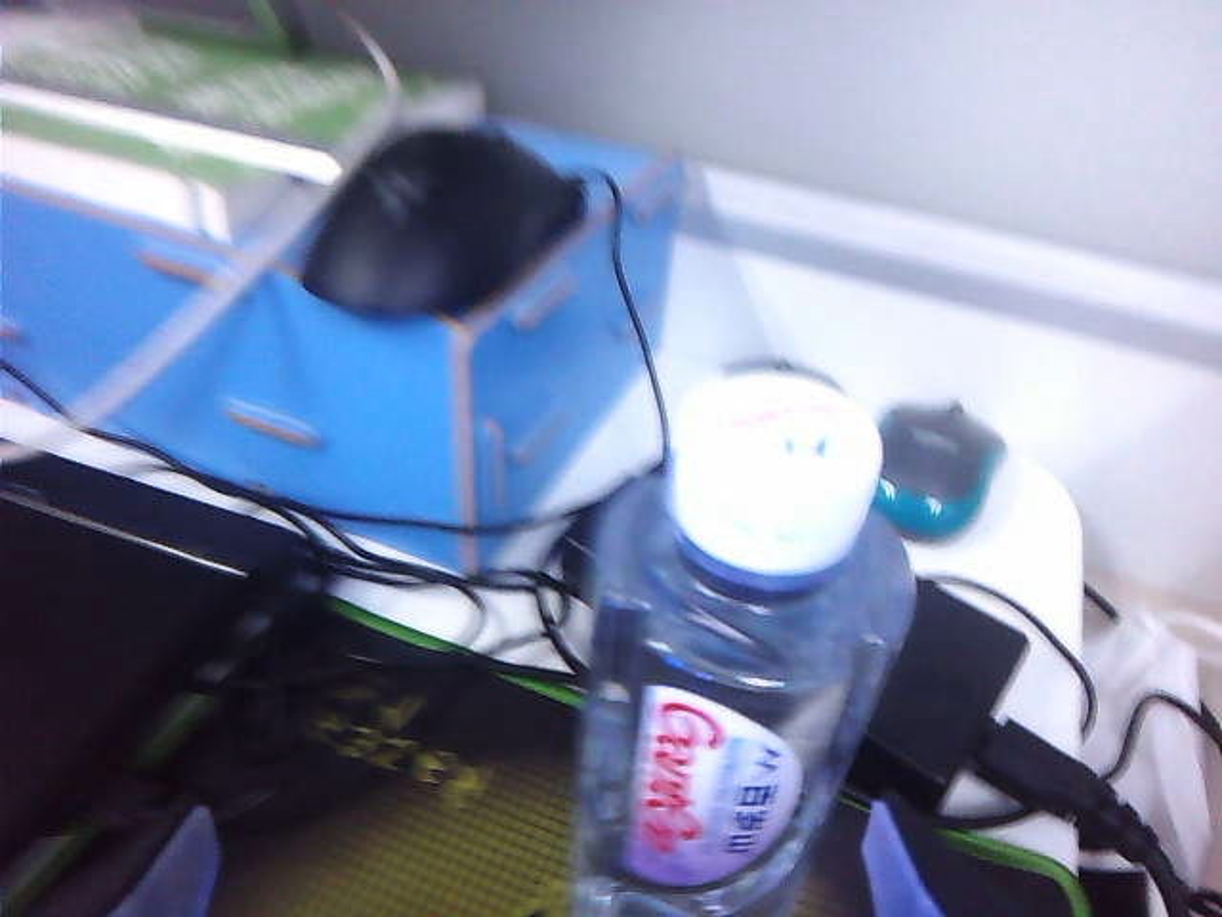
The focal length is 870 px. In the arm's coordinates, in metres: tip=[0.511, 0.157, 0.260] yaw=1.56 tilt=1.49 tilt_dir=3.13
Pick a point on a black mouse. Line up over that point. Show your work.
Black mouse: at (445, 214)
Where the gripper would land: below the image
Error right in the image ≈ -0.054 m
Error up in the image ≈ 0.227 m
Image right, in the arm's axes = (cos(yaw), sin(yaw)) = (cos(1.56), sin(1.56)) = (0.011, 1.000)
Image up, in the arm's axes = (-sin(yaw), cos(yaw)) = (-1.000, 0.011)
Move = error right × image right + error up × image up = -0.054 × (0.011, 1.000) + 0.227 × (-1.000, 0.011) = (-0.228, -0.052) m
Target = tip + move = (0.511, 0.157) + (-0.228, -0.052) = (0.283, 0.105) m
Length of the move = √((-0.228)² + (-0.052)²) = 0.234 m
Lined up before moving (within 0.02 m)? 0.234 ≥ 0.02, so no
